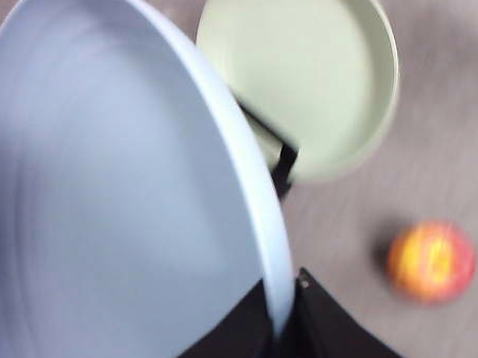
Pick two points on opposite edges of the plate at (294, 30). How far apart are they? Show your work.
Physical size ≈ 15.4 cm
Edges: (244, 101), (380, 4)
Apparent size = sqrt((380 - 244)^2 + (101 - 4)^2) = 167 px
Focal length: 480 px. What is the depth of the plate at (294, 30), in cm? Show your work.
Depth = focal length * physical size / apparent size = 480 * 15.4 / 167 = 44.3 cm
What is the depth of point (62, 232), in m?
0.206
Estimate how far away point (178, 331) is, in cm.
16.3
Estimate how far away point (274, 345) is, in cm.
10.4
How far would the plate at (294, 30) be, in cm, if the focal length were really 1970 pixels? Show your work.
Depth = focal length * physical size / apparent size = 1970 * 15.4 / 167 = 181.7 cm
